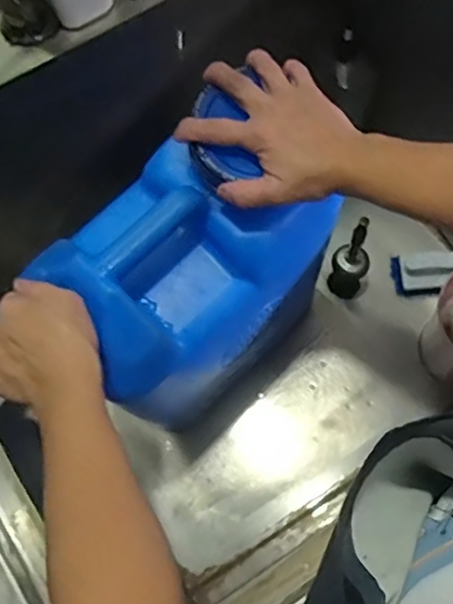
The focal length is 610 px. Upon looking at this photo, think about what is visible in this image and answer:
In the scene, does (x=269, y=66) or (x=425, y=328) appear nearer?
(x=269, y=66)

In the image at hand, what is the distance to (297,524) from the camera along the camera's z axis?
0.82 meters

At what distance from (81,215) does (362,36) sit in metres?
0.46

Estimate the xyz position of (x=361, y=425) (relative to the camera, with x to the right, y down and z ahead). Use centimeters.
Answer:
(19.8, 18.2, 86.3)

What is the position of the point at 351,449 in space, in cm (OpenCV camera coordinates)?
(18.1, 21.4, 85.4)

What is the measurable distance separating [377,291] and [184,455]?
381mm

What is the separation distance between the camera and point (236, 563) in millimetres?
818

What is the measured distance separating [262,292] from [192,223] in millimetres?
97

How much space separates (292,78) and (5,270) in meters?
0.54

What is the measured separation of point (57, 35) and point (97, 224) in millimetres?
198

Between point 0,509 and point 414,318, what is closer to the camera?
point 0,509

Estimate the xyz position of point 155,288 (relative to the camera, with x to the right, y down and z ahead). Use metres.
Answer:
(-0.063, -0.011, 0.568)

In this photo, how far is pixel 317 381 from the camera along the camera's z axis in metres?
0.89

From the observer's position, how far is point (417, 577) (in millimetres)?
248

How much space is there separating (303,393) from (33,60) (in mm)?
539

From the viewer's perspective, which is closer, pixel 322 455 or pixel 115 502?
pixel 115 502

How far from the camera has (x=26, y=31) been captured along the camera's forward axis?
62.2 centimetres

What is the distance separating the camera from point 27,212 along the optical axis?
894 mm

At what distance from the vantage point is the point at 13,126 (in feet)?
2.74

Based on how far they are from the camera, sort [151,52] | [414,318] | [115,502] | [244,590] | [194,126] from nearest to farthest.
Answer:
[115,502] → [244,590] → [194,126] → [151,52] → [414,318]

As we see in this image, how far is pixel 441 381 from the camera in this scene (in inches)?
34.24

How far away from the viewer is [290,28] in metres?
0.81

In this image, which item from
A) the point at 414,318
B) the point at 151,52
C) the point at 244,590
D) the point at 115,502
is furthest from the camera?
the point at 414,318
